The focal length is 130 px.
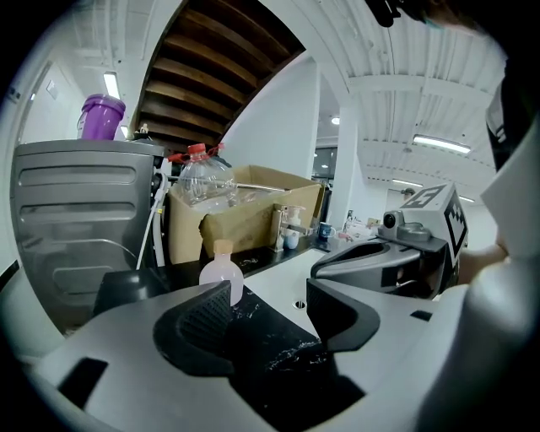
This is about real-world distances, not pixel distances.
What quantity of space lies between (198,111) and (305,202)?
1.983 m

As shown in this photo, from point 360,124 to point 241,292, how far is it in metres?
3.446

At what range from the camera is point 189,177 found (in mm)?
385

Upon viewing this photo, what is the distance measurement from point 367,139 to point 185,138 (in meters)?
4.009

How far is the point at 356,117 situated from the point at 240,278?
2400mm

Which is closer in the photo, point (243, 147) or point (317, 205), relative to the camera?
point (317, 205)

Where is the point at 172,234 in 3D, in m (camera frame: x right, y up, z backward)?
(-0.360, -0.063, -0.404)

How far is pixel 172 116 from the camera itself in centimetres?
117.4

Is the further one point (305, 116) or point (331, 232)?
point (305, 116)

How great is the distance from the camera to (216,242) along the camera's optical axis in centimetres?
19.8

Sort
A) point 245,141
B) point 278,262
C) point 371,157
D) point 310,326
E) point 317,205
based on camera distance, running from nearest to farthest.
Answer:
1. point 310,326
2. point 278,262
3. point 317,205
4. point 245,141
5. point 371,157

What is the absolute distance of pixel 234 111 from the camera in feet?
5.025

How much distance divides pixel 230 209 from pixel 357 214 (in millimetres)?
6391

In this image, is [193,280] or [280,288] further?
[280,288]

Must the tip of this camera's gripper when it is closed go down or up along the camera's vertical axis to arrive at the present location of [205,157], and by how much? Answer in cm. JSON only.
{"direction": "up", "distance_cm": 28.0}

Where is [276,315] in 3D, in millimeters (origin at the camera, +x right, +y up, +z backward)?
(11, -164, -181)

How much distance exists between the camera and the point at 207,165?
42.1 centimetres

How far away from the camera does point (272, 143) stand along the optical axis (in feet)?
4.132

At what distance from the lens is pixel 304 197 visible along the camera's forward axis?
570 millimetres

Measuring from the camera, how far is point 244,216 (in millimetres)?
398

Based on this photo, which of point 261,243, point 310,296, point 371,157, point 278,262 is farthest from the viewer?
point 371,157

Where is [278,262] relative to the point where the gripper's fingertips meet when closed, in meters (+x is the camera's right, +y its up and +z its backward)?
(0.019, -0.091, -0.279)

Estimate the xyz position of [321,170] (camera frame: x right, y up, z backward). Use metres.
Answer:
(2.145, 1.910, -4.851)

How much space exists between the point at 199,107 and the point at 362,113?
2.767 meters

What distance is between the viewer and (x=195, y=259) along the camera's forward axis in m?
0.312

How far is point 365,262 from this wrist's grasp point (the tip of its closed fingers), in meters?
0.082

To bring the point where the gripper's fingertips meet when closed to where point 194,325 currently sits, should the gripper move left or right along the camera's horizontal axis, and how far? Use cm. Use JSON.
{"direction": "left", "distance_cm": 4.9}
